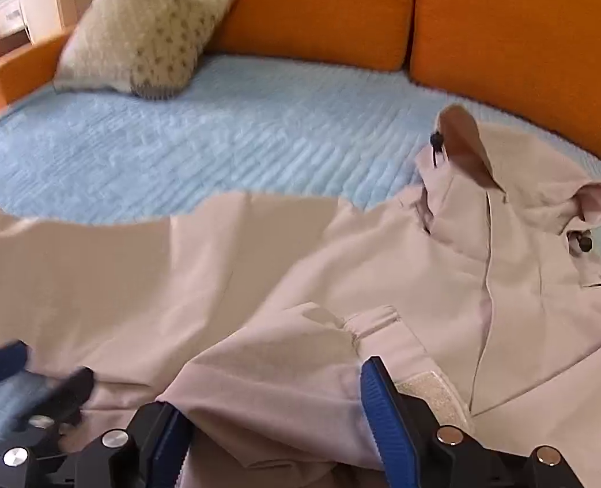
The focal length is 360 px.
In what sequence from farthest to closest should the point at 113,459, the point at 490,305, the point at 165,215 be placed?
1. the point at 165,215
2. the point at 490,305
3. the point at 113,459

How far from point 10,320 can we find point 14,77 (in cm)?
74.1

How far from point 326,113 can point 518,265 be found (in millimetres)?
401

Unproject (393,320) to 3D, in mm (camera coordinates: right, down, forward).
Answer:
(39, 31, 142)

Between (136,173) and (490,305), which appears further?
(136,173)

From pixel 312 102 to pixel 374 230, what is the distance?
36.3 cm

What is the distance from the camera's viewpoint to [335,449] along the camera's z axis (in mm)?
105

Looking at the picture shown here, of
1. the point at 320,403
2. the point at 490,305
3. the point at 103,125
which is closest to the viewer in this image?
the point at 320,403

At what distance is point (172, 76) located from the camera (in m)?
0.580

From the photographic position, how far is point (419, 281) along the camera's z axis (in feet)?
0.862

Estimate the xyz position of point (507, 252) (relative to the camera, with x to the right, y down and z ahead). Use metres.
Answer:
(0.178, 0.003, 0.268)

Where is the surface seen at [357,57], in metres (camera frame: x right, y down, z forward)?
(0.131, -0.421, 0.714)

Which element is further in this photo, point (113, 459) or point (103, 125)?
point (103, 125)

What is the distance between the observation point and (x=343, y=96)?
618 mm

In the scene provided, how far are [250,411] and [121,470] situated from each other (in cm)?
4.8

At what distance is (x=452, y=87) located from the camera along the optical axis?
2.207 ft

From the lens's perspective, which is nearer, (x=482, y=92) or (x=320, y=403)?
(x=320, y=403)

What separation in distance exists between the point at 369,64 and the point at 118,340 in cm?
74.5

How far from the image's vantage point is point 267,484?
11.7 cm

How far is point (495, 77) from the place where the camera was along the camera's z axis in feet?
2.006

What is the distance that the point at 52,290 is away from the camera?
252 mm

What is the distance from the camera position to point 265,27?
0.710 metres
